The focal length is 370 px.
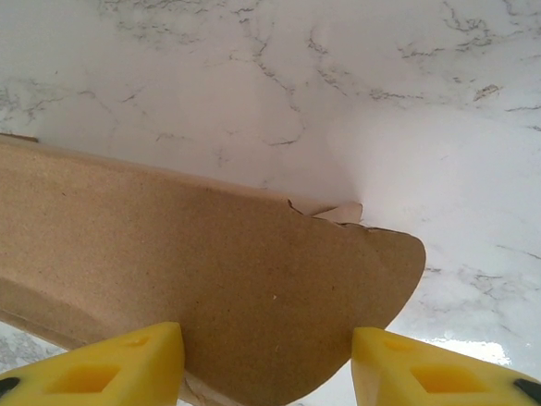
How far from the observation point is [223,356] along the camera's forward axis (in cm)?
9.1

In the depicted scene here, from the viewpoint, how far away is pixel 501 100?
202 mm

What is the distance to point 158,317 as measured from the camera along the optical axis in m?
0.10

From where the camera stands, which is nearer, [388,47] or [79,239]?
[79,239]

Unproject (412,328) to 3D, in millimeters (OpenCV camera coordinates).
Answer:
(90, 79, 229)

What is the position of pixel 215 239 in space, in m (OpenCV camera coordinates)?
(-0.015, 0.010, 0.097)

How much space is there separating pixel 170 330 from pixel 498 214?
198 millimetres

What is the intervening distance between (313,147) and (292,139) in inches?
0.58

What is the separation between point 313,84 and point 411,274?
164 mm

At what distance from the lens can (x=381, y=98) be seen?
0.22 metres

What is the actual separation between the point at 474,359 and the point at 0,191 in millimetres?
145

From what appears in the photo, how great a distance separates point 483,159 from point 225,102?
0.544 ft

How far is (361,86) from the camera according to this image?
0.22 metres

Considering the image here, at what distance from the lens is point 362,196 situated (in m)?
0.23

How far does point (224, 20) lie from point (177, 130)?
8.3cm

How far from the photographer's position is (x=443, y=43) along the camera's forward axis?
0.21m

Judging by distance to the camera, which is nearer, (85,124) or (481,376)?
(481,376)

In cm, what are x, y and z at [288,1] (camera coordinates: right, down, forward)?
(1.2, -12.9, 23.2)

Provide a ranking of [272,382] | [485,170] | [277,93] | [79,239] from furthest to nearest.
[277,93]
[485,170]
[79,239]
[272,382]

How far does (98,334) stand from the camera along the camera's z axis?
0.335 ft

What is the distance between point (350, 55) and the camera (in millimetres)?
224

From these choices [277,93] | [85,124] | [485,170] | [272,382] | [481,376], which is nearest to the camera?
[481,376]

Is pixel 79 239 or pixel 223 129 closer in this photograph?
pixel 79 239
